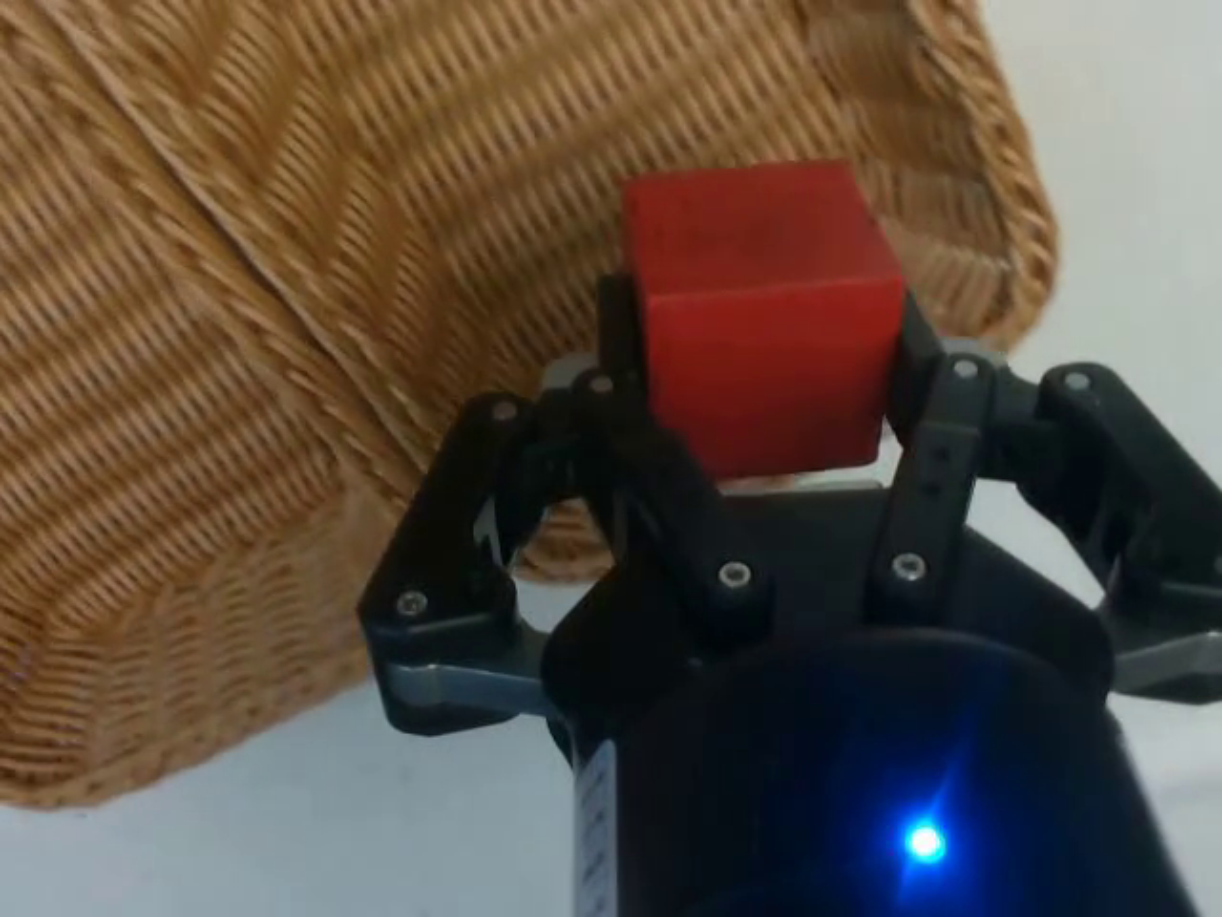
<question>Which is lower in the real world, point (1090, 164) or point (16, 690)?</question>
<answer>Of point (1090, 164) and point (16, 690), point (1090, 164) is lower.</answer>
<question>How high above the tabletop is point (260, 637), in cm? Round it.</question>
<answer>Relative to the tabletop, the height of point (260, 637) is 4 cm.</answer>
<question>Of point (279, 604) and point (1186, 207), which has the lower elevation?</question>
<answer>Of point (279, 604) and point (1186, 207), point (1186, 207) is lower.</answer>
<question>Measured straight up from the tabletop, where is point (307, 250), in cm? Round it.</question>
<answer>Point (307, 250) is 5 cm above the tabletop.</answer>
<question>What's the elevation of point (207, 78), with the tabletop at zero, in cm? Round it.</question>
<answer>Relative to the tabletop, the height of point (207, 78) is 4 cm.</answer>
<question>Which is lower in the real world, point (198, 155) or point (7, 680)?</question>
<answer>The one that's lower is point (7, 680).</answer>
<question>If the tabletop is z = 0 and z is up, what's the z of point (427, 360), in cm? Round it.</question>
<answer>Measured up from the tabletop, point (427, 360) is at 4 cm.</answer>
